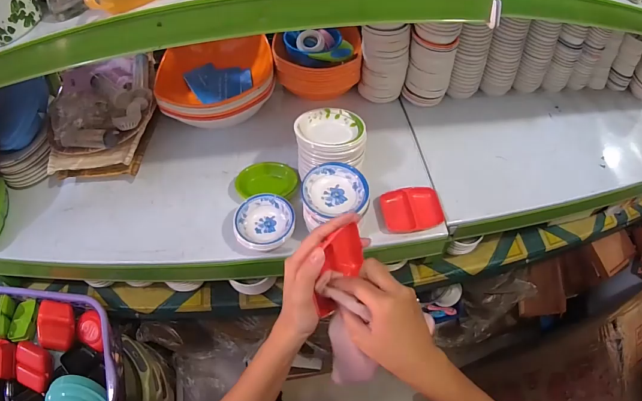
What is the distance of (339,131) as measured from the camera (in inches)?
20.80

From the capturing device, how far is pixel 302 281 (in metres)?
0.335

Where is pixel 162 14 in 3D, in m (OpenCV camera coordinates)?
(-0.156, -0.178, 0.303)

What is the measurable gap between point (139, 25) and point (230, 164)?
1.145 feet

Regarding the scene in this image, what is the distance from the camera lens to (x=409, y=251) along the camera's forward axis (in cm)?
57.3

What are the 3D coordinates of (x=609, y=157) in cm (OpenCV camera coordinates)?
(66.9, -7.1, 65.8)

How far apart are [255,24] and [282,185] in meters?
0.307

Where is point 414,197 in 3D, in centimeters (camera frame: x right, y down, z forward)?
(15.2, -0.3, 59.2)

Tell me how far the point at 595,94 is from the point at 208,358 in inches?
46.86

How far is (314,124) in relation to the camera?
1.737ft

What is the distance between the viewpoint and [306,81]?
658 mm

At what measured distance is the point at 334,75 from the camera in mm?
656

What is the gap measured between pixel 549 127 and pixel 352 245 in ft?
1.926

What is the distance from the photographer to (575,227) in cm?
71.9

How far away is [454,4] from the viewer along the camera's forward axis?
0.318m

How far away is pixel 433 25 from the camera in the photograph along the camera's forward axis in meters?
0.581
